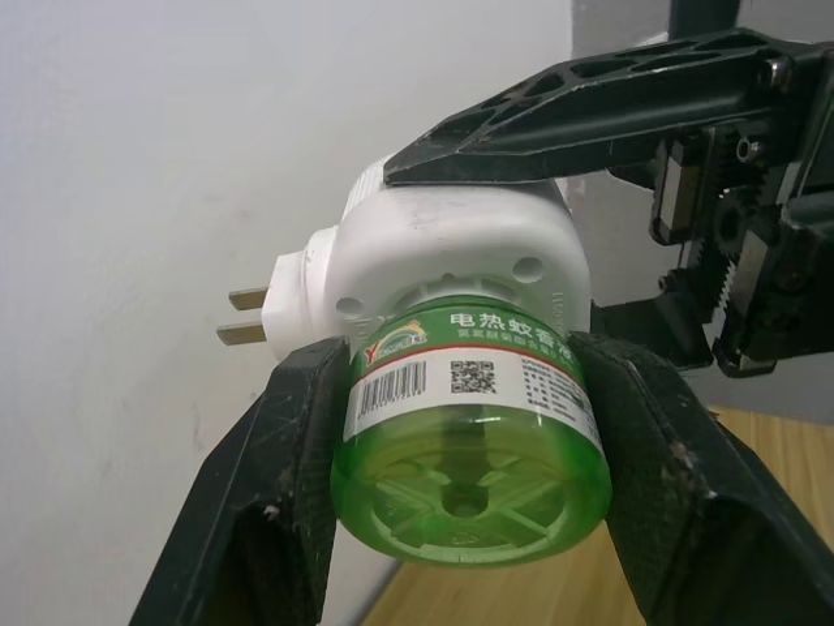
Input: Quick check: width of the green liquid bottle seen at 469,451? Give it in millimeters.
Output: Around 37mm
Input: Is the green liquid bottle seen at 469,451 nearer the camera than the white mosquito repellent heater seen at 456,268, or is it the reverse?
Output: The green liquid bottle
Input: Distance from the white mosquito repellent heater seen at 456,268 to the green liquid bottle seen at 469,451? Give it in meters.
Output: Around 0.035m
